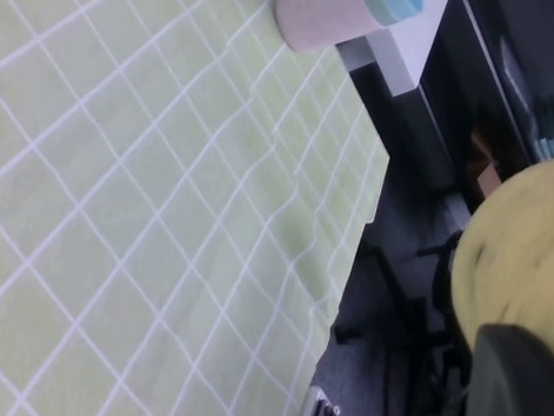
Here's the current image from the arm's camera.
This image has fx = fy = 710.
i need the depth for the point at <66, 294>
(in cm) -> From the lens, the point at <66, 294> is about 35.1 centimetres away.
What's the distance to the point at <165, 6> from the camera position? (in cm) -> The z-distance from the camera to the point at <165, 6> is 49.6 centimetres.
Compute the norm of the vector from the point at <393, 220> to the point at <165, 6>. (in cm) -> The vector from the point at <393, 220> to the point at <165, 6> has a length of 223.9 centimetres.
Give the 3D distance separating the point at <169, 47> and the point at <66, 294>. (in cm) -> The actual distance between the point at <169, 47> and the point at <66, 294> is close to 20.6 centimetres.
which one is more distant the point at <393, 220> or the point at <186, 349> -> Given the point at <393, 220> and the point at <186, 349>, the farther one from the lens is the point at <393, 220>.
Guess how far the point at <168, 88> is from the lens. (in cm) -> The point at <168, 88> is at a depth of 47.3 centimetres.
